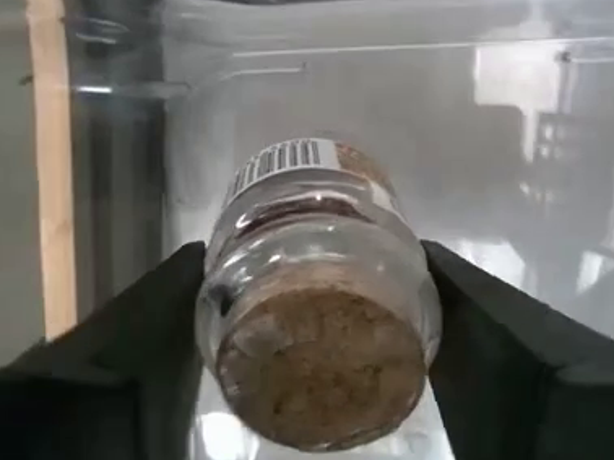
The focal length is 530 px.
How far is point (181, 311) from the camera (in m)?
0.076
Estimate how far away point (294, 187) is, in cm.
9.0
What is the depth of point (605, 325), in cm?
14.1
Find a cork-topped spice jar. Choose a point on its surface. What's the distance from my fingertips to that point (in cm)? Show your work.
Where the fingertips would meet: pixel (312, 270), depth: about 11.0 cm
Cork-topped spice jar: pixel (319, 304), depth: about 6.9 cm
Forward = object depth - fingertip depth = 6.9 - 11.0 = -4.1 cm
Right of the fingertips: about -0.3 cm
Down from the fingertips: about -0.3 cm
Distance = sqrt(forward^2 + right^2 + down^2) = sqrt((-4.1)^2 + (-0.3)^2 + (-0.3)^2) = 4.1 cm
